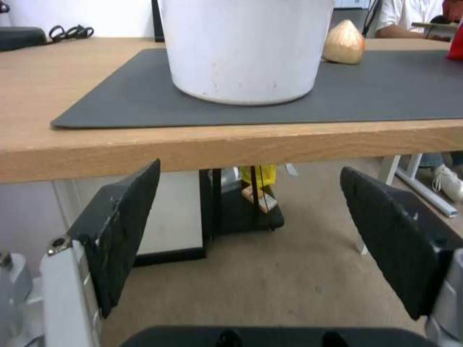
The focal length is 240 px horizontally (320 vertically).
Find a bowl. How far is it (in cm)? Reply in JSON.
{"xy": [245, 48], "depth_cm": 23.5}
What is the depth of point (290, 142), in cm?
23.0
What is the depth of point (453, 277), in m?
0.07
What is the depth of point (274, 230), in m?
1.29
